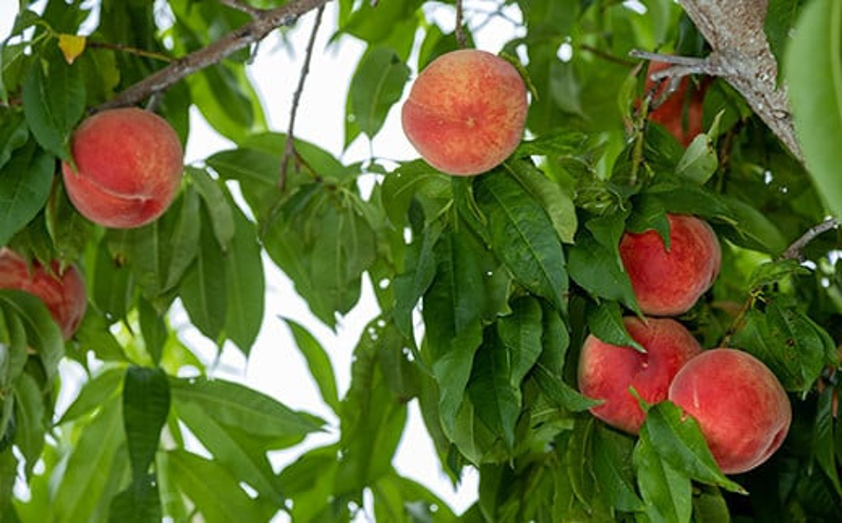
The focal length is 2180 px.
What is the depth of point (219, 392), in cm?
162.6
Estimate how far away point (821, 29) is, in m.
0.907
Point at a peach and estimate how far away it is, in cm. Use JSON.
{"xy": [465, 112], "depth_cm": 128.9}
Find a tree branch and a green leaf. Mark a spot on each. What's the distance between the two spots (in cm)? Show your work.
Tree branch: pixel (807, 238), depth ≈ 130.8 cm
Green leaf: pixel (454, 319), depth ≈ 128.2 cm
Offset in the image plane ≈ 21.7 cm
Depth offset = 130.8 - 128.2 = 2.6 cm
Total distance = √(offset in the image plane² + depth offset²) = √(21.7² + 2.6²) = 21.9 cm
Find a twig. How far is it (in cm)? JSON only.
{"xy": [130, 51], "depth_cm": 149.0}
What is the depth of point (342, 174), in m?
1.646
